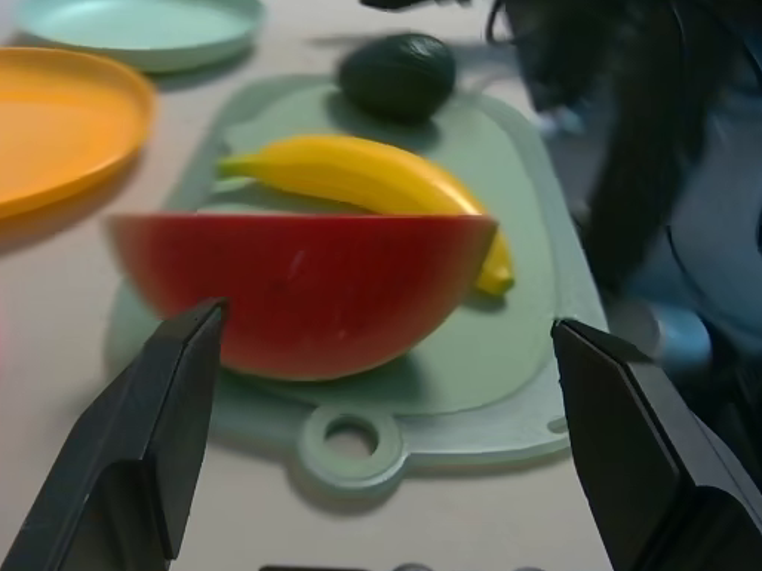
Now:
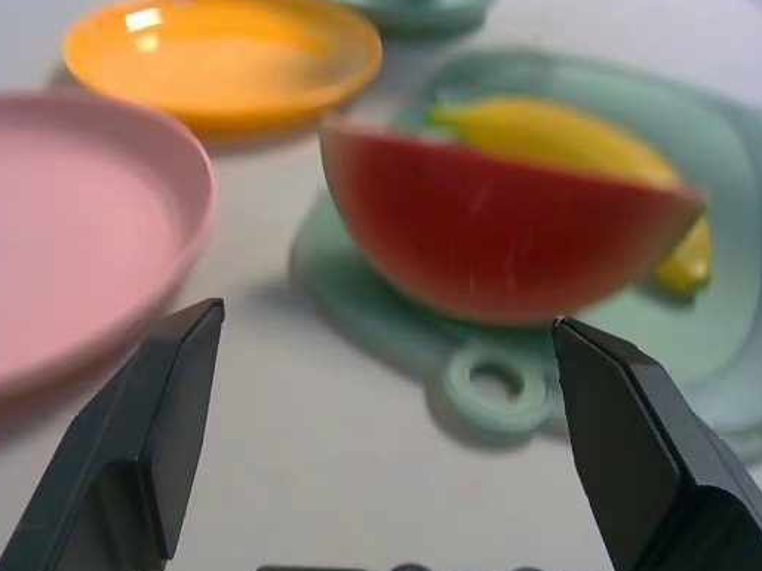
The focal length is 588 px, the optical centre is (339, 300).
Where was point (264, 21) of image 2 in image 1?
[13, 81]
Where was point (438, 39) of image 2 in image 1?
[210, 75]
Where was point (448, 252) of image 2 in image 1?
[274, 321]
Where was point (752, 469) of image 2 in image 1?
hidden
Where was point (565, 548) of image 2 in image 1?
out of view
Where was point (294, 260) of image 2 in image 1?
[109, 357]
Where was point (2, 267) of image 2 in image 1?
out of view
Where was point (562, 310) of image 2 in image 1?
[398, 350]
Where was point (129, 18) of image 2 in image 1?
out of view
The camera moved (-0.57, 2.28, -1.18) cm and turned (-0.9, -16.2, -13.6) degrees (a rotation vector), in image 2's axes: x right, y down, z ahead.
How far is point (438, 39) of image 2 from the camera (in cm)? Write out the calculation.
Match in image 1: (210, 75)
Lens distortion: small
Corrected for the turn = (210, 75) rotated by (0.9, 16.2, 13.6) degrees = (434, 62)
Shift in y = 62 - 39 = 23 px
Pixels from centre = 62 - 300 = -238 px
Depth = (focal length × move down - pixels from centre × move ahead) / shift = (588 × 2.28 - (-238) × (-1.18)) / 23 = (1340.64 - 280.84) / 23 = 1059.8 / 23 = 46.1 cm
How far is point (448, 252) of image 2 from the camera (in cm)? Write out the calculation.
Match in image 1: (274, 321)
Lens distortion: small
Corrected for the turn = (274, 321) rotated by (0.9, 16.2, 13.6) degrees = (438, 316)
Shift in y = 316 - 252 = 64 px
Pixels from centre = 316 - 300 = 16 px
Depth = (focal length × move down - pixels from centre × move ahead) / shift = (588 × 2.28 - 16 × (-1.18)) / 64 = (1340.64 - (-18.88)) / 64 = 1359.52 / 64 = 21.2 cm
